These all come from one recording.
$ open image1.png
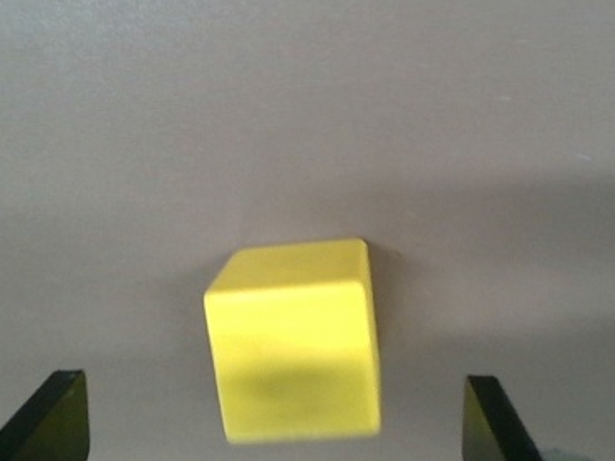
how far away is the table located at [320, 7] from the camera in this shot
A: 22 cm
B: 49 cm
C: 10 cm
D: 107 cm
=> A: 22 cm
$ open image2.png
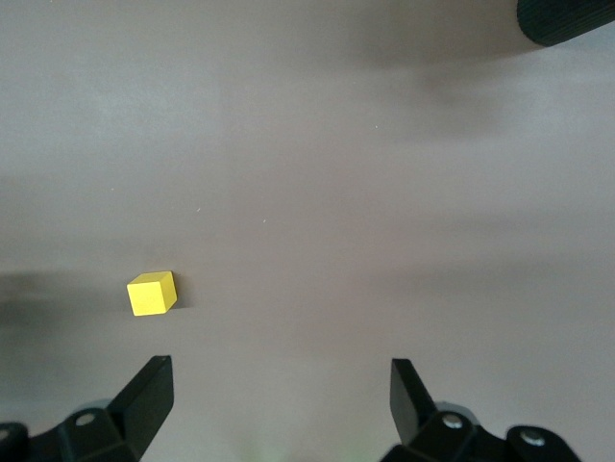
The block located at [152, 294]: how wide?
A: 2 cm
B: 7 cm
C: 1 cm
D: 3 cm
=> B: 7 cm
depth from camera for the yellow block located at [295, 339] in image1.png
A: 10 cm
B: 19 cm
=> B: 19 cm
